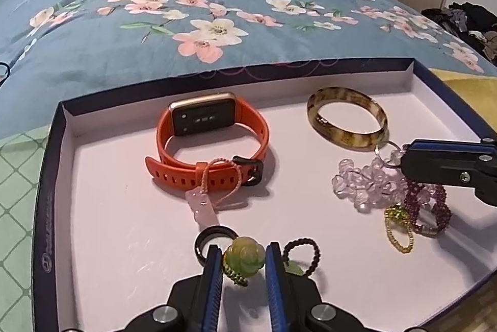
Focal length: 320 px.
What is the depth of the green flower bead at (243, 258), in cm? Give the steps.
Actual span ≈ 1.5 cm
Endpoints: (233, 271), (257, 242)
Span in pixels = sqrt((257 - 233)^2 + (271 - 242)^2) = 38 px
Distance = focal length * actual span / span in pixels = 320 * 1.5 / 38 = 12.6 cm
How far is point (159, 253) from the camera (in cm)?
14.6
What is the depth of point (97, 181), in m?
0.174
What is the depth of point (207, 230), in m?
0.152
